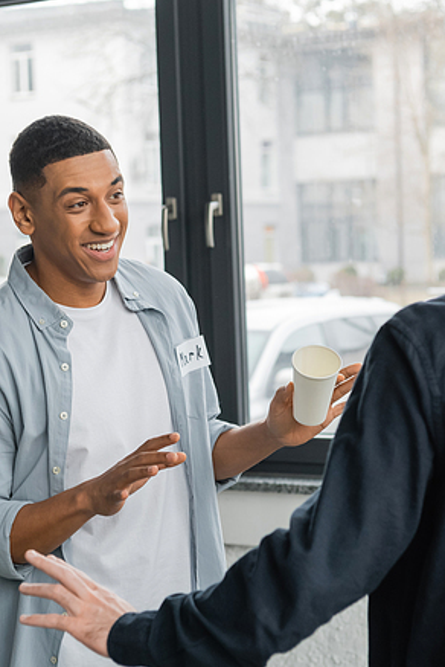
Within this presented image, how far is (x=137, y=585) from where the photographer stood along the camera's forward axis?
1.73 meters

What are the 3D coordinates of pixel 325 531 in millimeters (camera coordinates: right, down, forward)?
(99, 190, 1111)

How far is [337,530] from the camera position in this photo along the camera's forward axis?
1111 mm

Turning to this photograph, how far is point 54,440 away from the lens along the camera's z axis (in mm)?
1720

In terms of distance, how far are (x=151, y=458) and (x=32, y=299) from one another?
0.46 metres

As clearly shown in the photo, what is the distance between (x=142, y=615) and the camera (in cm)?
122

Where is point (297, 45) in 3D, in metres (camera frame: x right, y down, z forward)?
(0.20, -0.75, 3.06)

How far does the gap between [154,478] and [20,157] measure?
21.2 inches

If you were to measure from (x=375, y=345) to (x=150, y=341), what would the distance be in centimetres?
74

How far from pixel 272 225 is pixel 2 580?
1.58m

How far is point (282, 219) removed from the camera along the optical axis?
3.09m

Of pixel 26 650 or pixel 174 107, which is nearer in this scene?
pixel 26 650

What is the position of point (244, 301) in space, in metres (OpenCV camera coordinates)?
(0.06, -0.09, 3.15)

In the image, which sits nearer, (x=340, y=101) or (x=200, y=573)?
(x=200, y=573)

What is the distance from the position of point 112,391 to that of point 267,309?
1395 millimetres

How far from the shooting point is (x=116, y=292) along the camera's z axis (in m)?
1.87

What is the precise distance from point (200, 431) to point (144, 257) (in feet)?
4.65

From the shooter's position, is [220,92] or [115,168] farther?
[220,92]

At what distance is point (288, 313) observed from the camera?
3.11 m

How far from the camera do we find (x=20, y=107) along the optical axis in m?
3.41

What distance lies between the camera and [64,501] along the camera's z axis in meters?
1.56
